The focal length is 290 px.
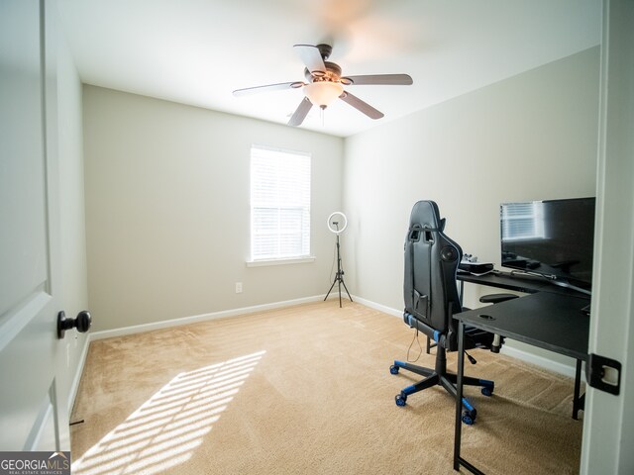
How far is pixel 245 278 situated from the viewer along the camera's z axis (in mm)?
3904

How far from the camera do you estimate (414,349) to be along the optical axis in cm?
285

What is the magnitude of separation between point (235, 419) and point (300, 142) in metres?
3.56

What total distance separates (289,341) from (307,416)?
1.16 m

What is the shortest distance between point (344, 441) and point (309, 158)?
3615 millimetres

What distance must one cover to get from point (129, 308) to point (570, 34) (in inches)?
180

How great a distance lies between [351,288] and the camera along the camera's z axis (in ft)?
15.2

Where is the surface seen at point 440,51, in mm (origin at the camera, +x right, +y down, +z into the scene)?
(973, -1466, 2283)

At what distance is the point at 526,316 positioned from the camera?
1434 mm

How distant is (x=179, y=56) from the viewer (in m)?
2.38

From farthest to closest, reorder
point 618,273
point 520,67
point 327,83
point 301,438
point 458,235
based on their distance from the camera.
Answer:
point 458,235 > point 520,67 > point 327,83 > point 301,438 > point 618,273

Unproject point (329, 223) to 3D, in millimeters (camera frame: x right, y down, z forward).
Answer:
(200, -232, 4664)

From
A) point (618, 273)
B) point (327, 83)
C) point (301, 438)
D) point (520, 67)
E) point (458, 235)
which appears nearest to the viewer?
point (618, 273)

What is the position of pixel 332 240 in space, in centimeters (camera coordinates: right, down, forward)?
(25, 6, 471)

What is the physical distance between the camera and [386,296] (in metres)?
4.00

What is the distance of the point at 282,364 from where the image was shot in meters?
2.54

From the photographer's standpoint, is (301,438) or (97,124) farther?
(97,124)

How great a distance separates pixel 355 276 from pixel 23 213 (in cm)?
422

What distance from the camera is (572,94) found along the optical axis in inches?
91.0

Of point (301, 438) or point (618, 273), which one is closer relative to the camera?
point (618, 273)

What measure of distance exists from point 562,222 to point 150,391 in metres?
3.27

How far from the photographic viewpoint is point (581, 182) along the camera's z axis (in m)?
2.27

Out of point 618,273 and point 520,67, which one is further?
point 520,67
